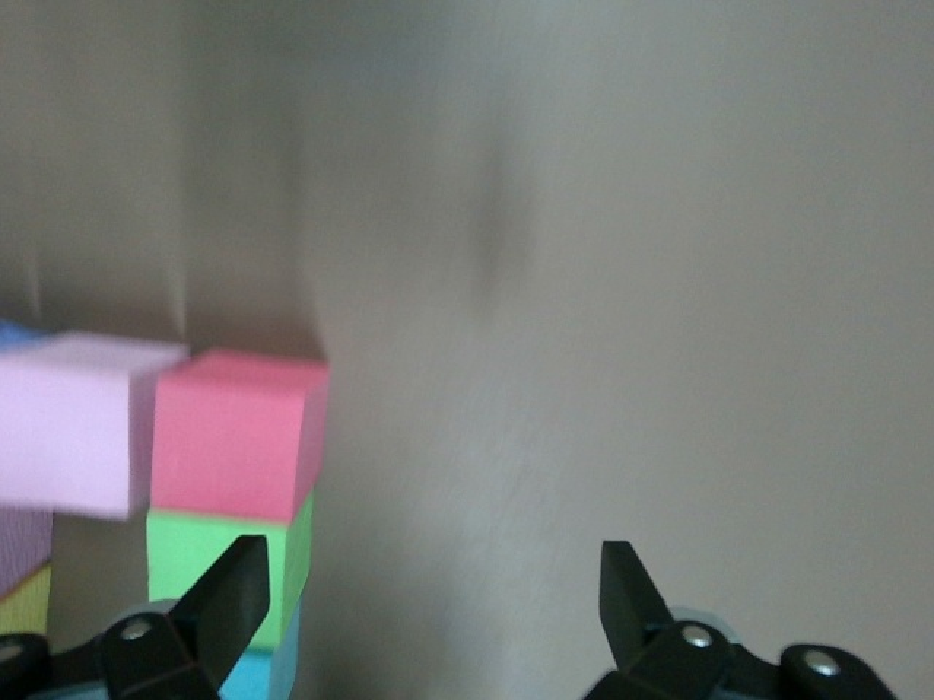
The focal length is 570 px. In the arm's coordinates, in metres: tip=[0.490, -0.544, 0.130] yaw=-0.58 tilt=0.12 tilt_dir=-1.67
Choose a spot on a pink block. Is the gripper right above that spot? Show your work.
Pink block: pixel (238, 448)
Going straight down, the gripper lands at: (437, 424)
Gap right in the image ≈ -0.085 m
Gap up in the image ≈ 0.010 m, ignoring height (the point only appears below the landing spot because of the viewpoint)
Image right, in the arm's axes = (cos(yaw), sin(yaw)) = (cos(-0.58), sin(-0.58)) = (0.836, -0.548)
Image up, in the arm's axes = (-sin(yaw), cos(yaw)) = (0.548, 0.836)
Move = gap right × image right + gap up × image up = -0.085 × (0.836, -0.548) + 0.010 × (0.548, 0.836) = (-0.066, 0.055) m
New position = tip + move = (0.490, -0.544) + (-0.066, 0.055) = (0.424, -0.489) m
Distance to move = √((-0.066)² + 0.055²) = 0.086 m
Lined up (within 0.02 m)? 0.086 ≥ 0.02, so no
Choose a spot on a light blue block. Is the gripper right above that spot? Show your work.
Light blue block: pixel (260, 677)
Going straight down, the gripper lands at: (437, 424)
Gap right in the image ≈ -0.086 m
Gap up in the image ≈ -0.099 m
Image right, in the arm's axes = (cos(yaw), sin(yaw)) = (cos(-0.58), sin(-0.58)) = (0.836, -0.548)
Image up, in the arm's axes = (-sin(yaw), cos(yaw)) = (0.548, 0.836)
Move = gap right × image right + gap up × image up = -0.086 × (0.836, -0.548) + (-0.099) × (0.548, 0.836) = (-0.126, -0.036) m
New position = tip + move = (0.490, -0.544) + (-0.126, -0.036) = (0.364, -0.580) m
Distance to move = √((-0.126)² + (-0.036)²) = 0.131 m
Lined up (within 0.02 m)? 0.131 ≥ 0.02, so no
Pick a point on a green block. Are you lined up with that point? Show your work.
Green block: pixel (186, 543)
Going straight down, the gripper lands at: (437, 424)
Gap right in the image ≈ -0.110 m
Gap up in the image ≈ -0.030 m
Image right, in the arm's axes = (cos(yaw), sin(yaw)) = (cos(-0.58), sin(-0.58)) = (0.836, -0.548)
Image up, in the arm's axes = (-sin(yaw), cos(yaw)) = (0.548, 0.836)
Move = gap right × image right + gap up × image up = -0.110 × (0.836, -0.548) + (-0.030) × (0.548, 0.836) = (-0.108, 0.035) m
New position = tip + move = (0.490, -0.544) + (-0.108, 0.035) = (0.382, -0.509) m
Distance to move = √((-0.108)² + 0.035²) = 0.114 m
Lined up (within 0.02 m)? 0.114 ≥ 0.02, so no
